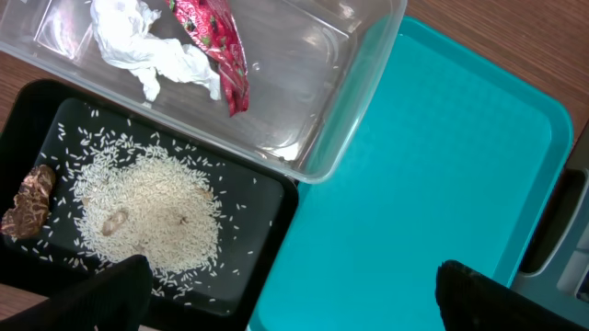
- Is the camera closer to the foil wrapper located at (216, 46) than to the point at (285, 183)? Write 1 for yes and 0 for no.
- 1
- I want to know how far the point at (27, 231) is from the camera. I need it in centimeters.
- 28.1 cm
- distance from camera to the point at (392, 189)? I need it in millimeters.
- 360 mm
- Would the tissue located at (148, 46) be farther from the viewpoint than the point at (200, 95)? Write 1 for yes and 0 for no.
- 0
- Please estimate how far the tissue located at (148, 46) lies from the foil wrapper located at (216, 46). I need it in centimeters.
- 6.1 cm
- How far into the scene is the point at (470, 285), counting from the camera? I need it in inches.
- 3.1 in
